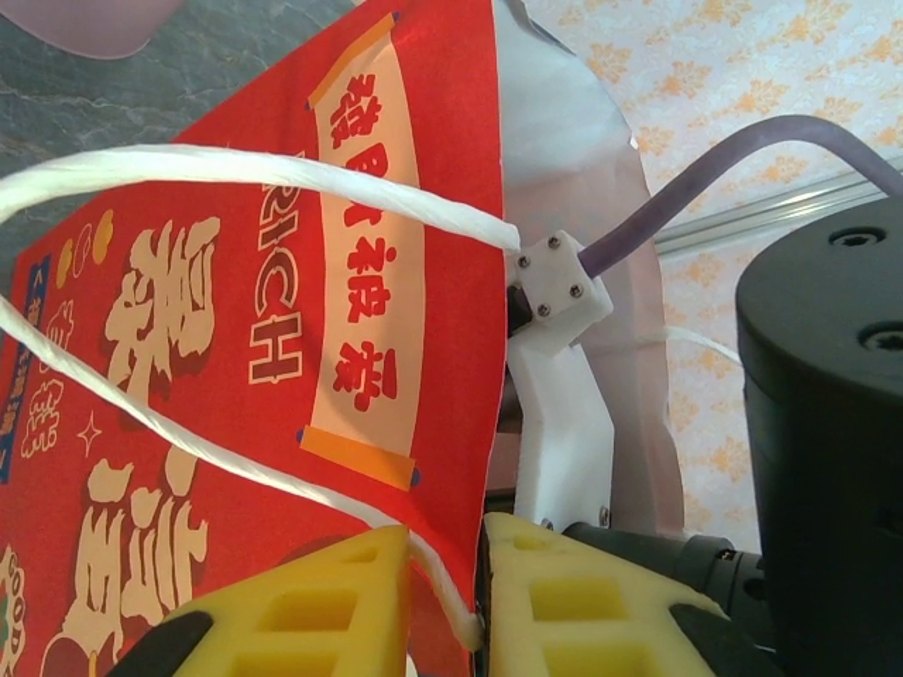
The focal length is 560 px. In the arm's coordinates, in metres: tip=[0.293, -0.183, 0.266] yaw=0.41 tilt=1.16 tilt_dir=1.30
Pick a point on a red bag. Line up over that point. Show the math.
Red bag: pixel (320, 332)
Where the gripper would land: (451, 545)
Error right in the image ≈ -0.002 m
Error up in the image ≈ 0.046 m
Image right, in the arm's axes = (cos(yaw), sin(yaw)) = (cos(0.41), sin(0.41)) = (0.917, 0.399)
Image up, in the arm's axes = (-sin(yaw), cos(yaw)) = (-0.399, 0.917)
Move = error right × image right + error up × image up = -0.002 × (0.917, 0.399) + 0.046 × (-0.399, 0.917) = (-0.020, 0.041) m
Goal = tip + move = (0.293, -0.183) + (-0.020, 0.041) = (0.273, -0.142) m
Length of the move = √((-0.020)² + 0.041²) = 0.046 m
Already lined up (within 0.02 m)? 0.046 ≥ 0.02, so no
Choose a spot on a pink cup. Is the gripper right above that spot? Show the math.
Pink cup: pixel (99, 28)
Where the gripper would land: (451, 545)
Error right in the image ≈ -0.010 m
Error up in the image ≈ 0.262 m
Image right, in the arm's axes = (cos(yaw), sin(yaw)) = (cos(0.41), sin(0.41)) = (0.917, 0.399)
Image up, in the arm's axes = (-sin(yaw), cos(yaw)) = (-0.399, 0.917)
Move = error right × image right + error up × image up = -0.010 × (0.917, 0.399) + 0.262 × (-0.399, 0.917) = (-0.114, 0.236) m
Goal = tip + move = (0.293, -0.183) + (-0.114, 0.236) = (0.179, 0.053) m
Length of the move = √((-0.114)² + 0.236²) = 0.262 m
Lined up (within 0.02 m)? 0.262 ≥ 0.02, so no
